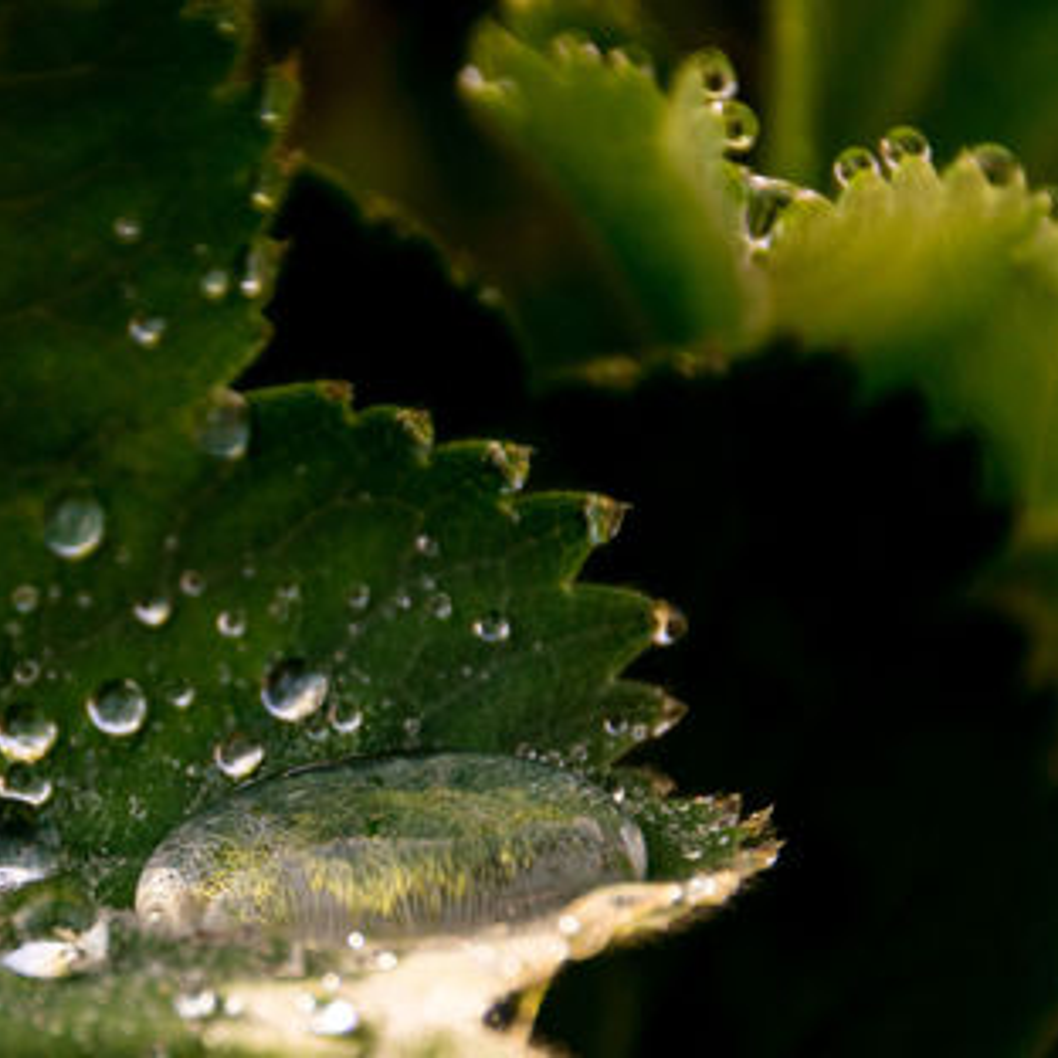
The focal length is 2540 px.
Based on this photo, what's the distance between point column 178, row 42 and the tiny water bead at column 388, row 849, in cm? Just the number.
2
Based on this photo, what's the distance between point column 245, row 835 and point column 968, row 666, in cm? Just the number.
3
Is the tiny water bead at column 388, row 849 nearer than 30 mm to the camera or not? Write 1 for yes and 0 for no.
0
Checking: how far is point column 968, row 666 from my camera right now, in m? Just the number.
0.09
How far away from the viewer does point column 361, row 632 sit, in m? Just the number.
0.07
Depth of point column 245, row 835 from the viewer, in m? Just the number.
0.07
